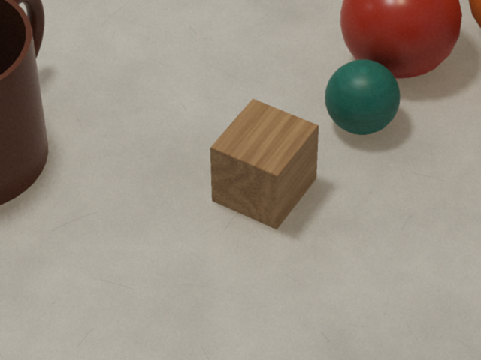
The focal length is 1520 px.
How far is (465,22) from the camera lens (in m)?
0.939

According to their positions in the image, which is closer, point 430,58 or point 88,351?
point 88,351

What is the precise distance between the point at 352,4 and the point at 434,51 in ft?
0.178

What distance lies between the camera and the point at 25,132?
0.819 meters

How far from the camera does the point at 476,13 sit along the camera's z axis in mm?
896

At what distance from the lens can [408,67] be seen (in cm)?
87.4

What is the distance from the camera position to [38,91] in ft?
2.713

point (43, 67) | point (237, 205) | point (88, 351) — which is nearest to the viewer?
point (88, 351)

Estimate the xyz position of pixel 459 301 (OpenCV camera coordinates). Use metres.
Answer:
(0.114, 0.063, 0.789)

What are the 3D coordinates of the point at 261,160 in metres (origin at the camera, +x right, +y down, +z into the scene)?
(0.011, -0.010, 0.799)

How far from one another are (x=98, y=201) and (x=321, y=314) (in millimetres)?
144

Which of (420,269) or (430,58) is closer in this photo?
(420,269)

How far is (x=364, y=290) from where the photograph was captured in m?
0.794

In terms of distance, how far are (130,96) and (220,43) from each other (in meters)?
0.070

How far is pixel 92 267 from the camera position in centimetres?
80.6

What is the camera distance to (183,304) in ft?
2.589

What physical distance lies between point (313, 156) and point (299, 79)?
0.089 meters
